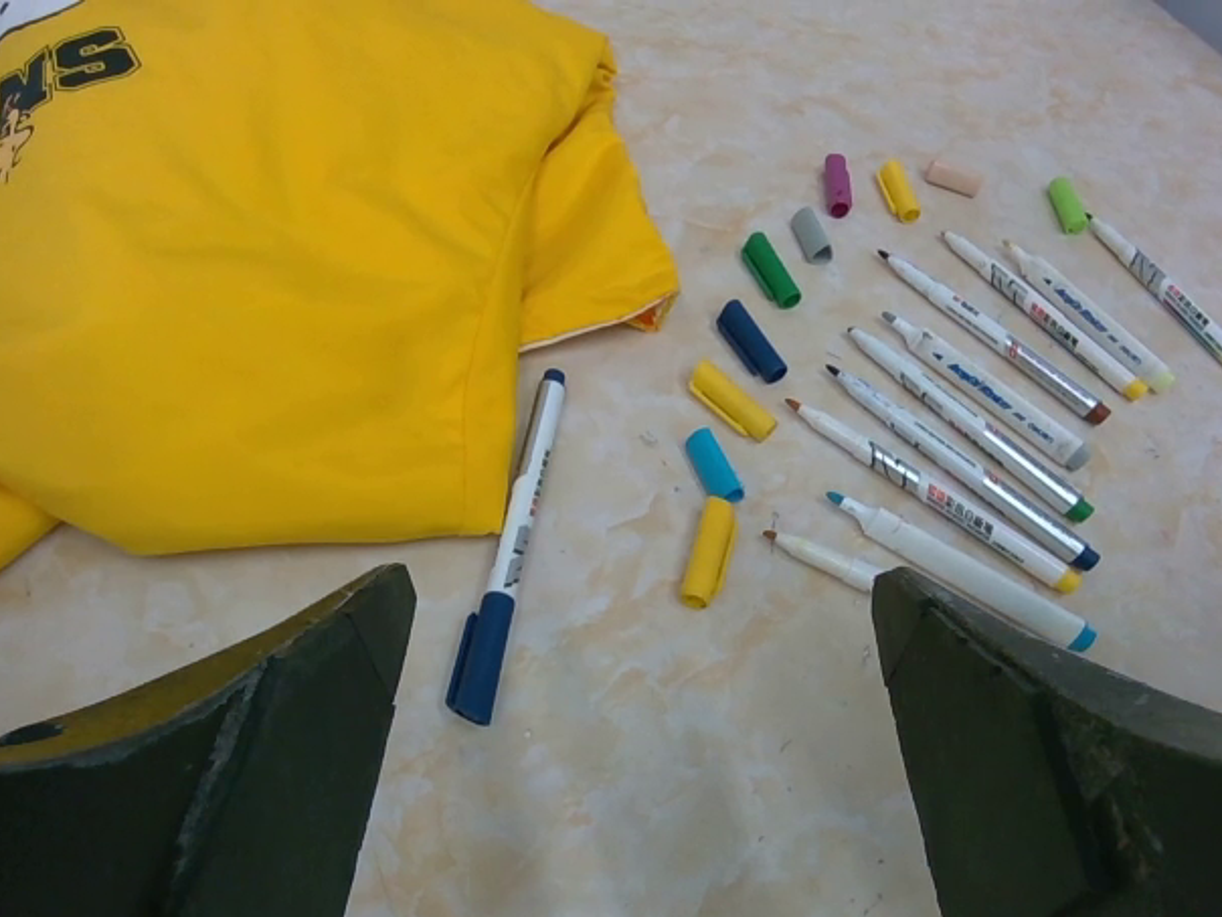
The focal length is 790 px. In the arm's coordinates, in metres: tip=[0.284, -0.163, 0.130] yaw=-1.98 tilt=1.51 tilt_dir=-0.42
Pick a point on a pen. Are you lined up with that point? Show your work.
Pen: pixel (474, 683)
Going straight down, the gripper lands at: (580, 772)
Error right in the picture: about -0.034 m
Error up in the picture: about 0.021 m
Picture right, in the arm's axes = (cos(yaw), sin(yaw)) = (cos(-1.98), sin(-1.98)) = (-0.398, -0.917)
Picture up, in the arm's axes = (-sin(yaw), cos(yaw)) = (0.917, -0.398)
Move = error right * picture right + error up * picture up = -0.034 * (-0.398, -0.917) + 0.021 * (0.917, -0.398) = (0.033, 0.023) m
Target = tip + move = (0.284, -0.163) + (0.033, 0.023) = (0.317, -0.140) m
Distance to move = sqrt(0.033^2 + 0.023^2) = 0.040 m
Lined up (within 0.02 m)? 0.040 >= 0.02, so no
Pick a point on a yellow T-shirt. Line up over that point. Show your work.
Yellow T-shirt: pixel (286, 227)
Going straight down, the gripper lands at: (580, 772)
Error right in the picture: about -0.118 m
Error up in the picture: about 0.158 m
Picture right, in the arm's axes = (cos(yaw), sin(yaw)) = (cos(-1.98), sin(-1.98)) = (-0.398, -0.917)
Picture up, in the arm's axes = (-sin(yaw), cos(yaw)) = (0.917, -0.398)
Move = error right * picture right + error up * picture up = -0.118 * (-0.398, -0.917) + 0.158 * (0.917, -0.398) = (0.192, 0.045) m
Target = tip + move = (0.284, -0.163) + (0.192, 0.045) = (0.476, -0.118) m
Distance to move = sqrt(0.192^2 + 0.045^2) = 0.197 m
Lined up before the move (within 0.02 m)? 0.197 >= 0.02, so no
